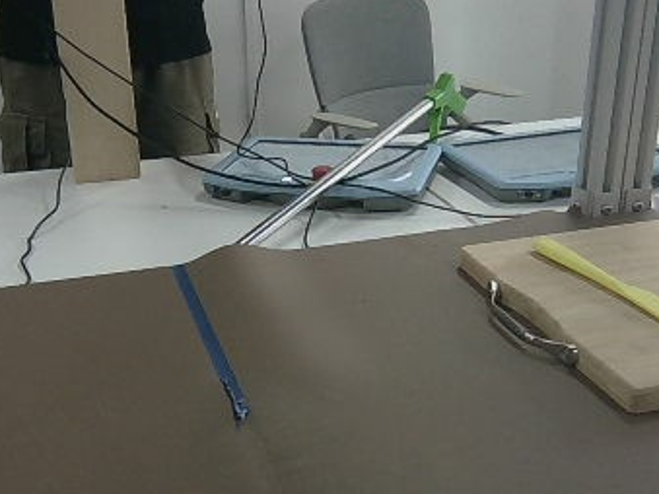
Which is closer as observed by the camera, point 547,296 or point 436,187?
point 547,296

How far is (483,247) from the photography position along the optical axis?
2.358ft

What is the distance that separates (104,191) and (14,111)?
0.453m

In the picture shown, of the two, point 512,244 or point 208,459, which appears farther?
point 512,244

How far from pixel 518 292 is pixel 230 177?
2.123 ft

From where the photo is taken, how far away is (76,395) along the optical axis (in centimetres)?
54.6

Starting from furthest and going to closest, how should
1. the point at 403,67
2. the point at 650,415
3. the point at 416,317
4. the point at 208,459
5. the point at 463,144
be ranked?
1. the point at 403,67
2. the point at 463,144
3. the point at 416,317
4. the point at 650,415
5. the point at 208,459

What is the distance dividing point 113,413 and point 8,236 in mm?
649

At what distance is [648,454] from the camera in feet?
1.586

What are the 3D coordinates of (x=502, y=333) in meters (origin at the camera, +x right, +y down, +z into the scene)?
(0.118, 0.059, 0.616)

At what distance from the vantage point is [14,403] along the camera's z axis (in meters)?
0.540

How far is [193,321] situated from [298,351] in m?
0.088

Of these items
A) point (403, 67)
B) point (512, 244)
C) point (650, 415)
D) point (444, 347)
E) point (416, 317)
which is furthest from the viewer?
point (403, 67)

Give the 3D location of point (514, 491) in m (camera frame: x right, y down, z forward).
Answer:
(0.094, 0.124, 0.456)

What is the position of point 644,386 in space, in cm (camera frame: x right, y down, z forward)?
(18.0, 8.0, 51.8)

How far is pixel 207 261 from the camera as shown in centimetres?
73.5

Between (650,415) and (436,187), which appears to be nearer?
(650,415)

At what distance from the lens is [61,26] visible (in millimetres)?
1220

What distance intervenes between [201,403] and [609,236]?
0.377 meters

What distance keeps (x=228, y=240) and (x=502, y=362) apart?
56.1 cm

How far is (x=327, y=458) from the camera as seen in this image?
48.3 centimetres

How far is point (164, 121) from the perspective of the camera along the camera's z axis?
1.639 metres

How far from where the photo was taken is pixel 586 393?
54.2 cm
